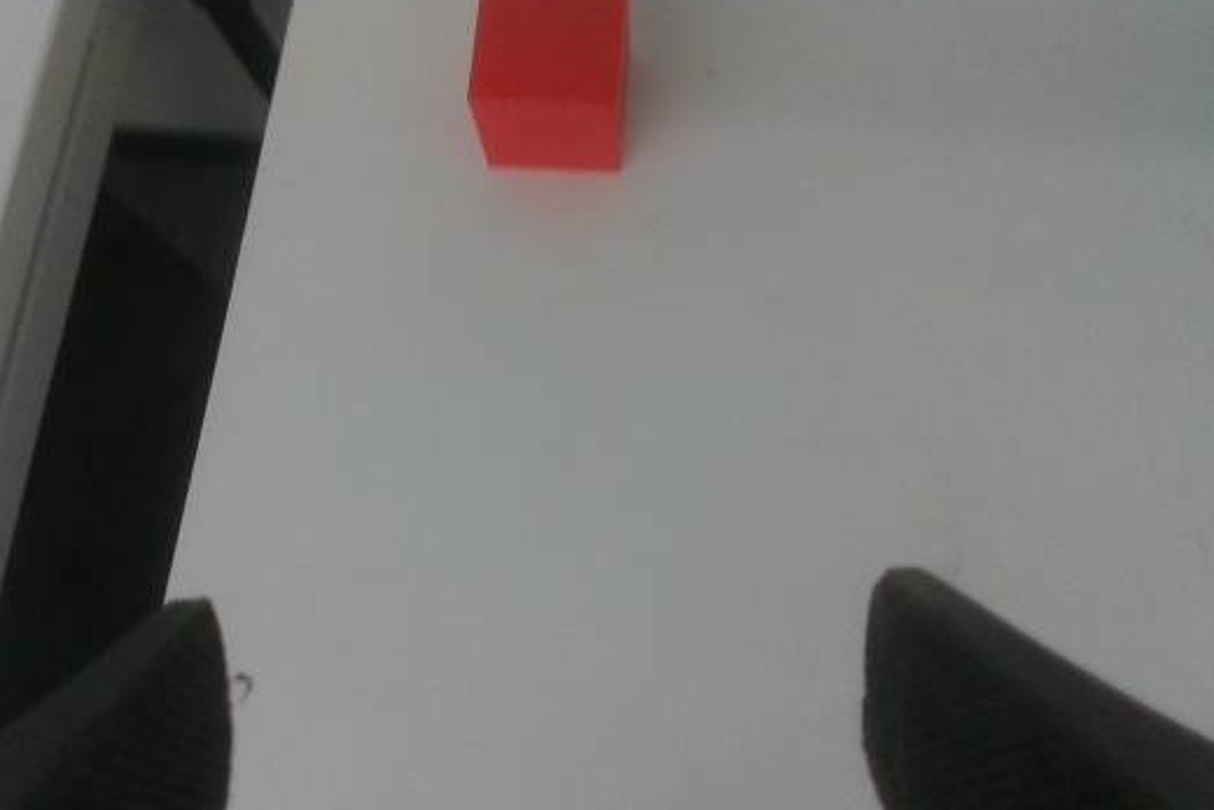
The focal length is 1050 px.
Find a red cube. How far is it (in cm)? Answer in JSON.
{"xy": [552, 68], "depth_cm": 34.1}
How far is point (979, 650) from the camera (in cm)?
9.3
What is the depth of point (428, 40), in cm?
40.6
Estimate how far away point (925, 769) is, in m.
0.10
